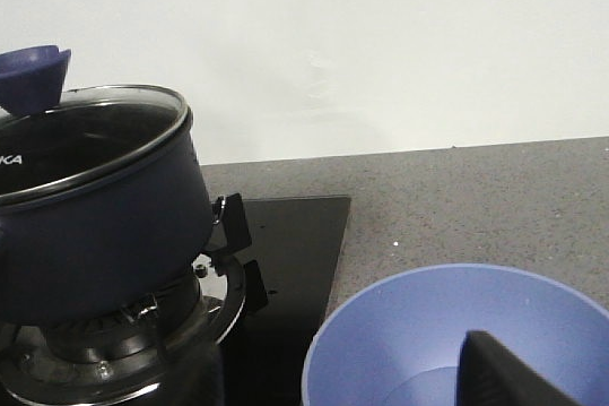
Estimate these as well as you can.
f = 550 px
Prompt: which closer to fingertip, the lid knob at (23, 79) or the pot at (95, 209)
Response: The pot

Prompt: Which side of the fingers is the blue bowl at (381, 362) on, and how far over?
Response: 2.4cm to the right

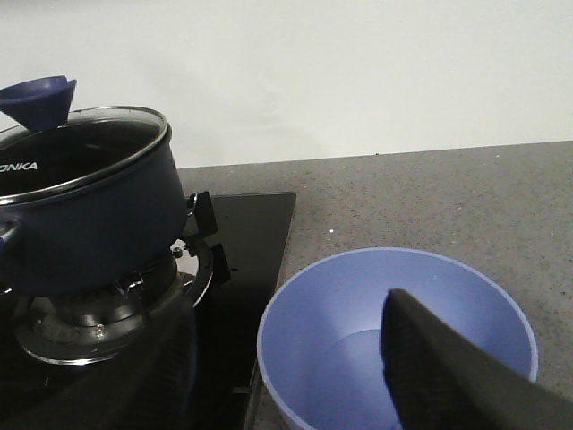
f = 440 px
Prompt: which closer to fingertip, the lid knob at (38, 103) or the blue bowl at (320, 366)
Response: The blue bowl

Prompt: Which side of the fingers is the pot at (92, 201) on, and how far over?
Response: 13.0cm to the left

